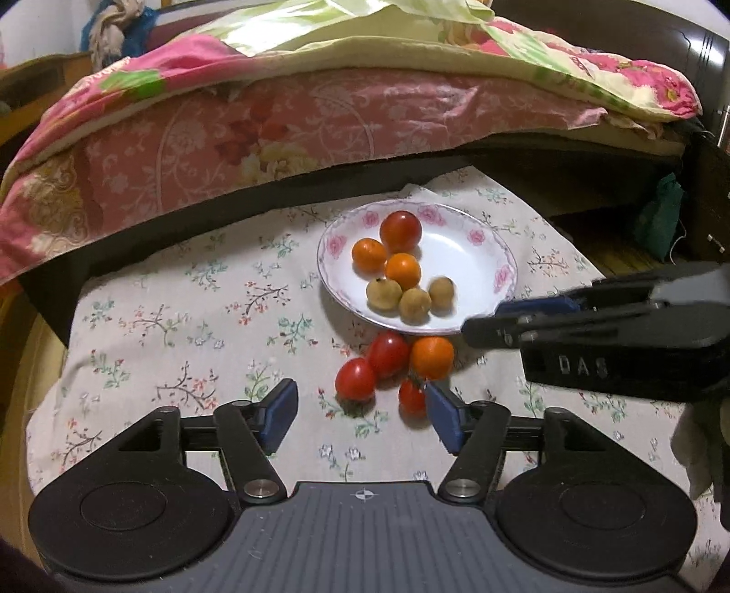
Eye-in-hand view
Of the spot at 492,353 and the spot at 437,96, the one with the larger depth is the spot at 437,96.
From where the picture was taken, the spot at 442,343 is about 237 millimetres away.
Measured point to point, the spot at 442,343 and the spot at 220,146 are 290 millimetres apart.
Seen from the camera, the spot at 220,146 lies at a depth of 303 millimetres.
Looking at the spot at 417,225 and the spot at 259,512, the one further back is the spot at 417,225.
